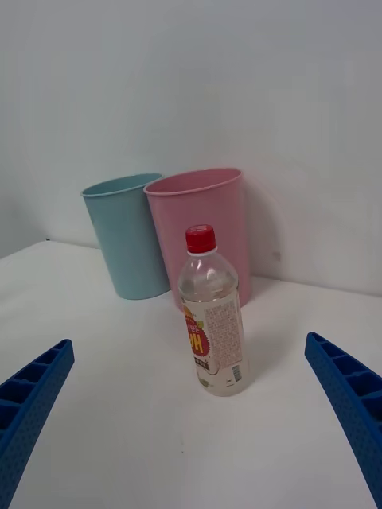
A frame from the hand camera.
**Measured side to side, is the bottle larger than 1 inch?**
Yes

